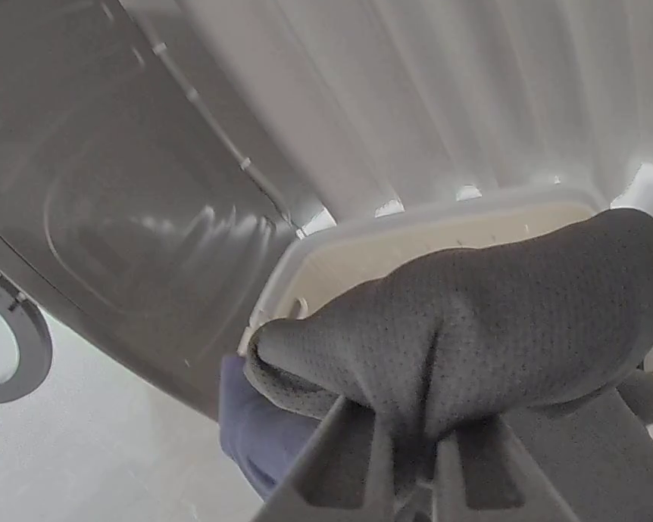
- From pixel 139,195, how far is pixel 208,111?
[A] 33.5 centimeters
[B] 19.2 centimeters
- [B] 19.2 centimeters
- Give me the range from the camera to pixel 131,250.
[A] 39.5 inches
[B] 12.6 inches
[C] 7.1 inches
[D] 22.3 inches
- [D] 22.3 inches
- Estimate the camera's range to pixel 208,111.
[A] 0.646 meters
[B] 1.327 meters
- [A] 0.646 meters
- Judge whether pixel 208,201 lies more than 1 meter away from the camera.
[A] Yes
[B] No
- [B] No
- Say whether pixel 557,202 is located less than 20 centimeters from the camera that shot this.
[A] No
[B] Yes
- [A] No
